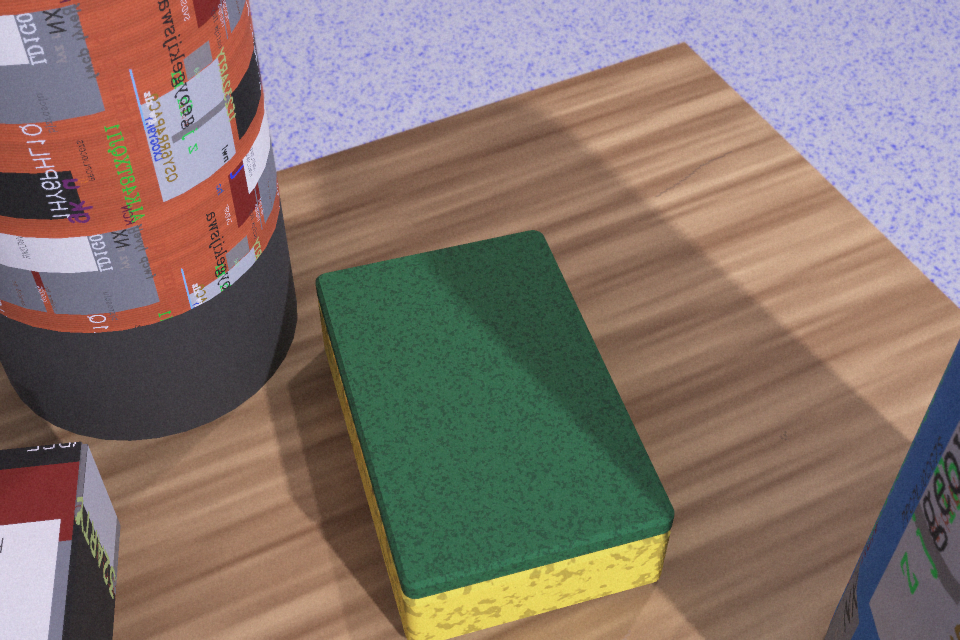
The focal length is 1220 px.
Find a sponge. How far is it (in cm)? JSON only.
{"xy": [489, 436], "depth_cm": 26.4}
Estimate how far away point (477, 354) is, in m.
0.279
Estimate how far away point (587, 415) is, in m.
0.268
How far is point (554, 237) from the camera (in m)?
0.343
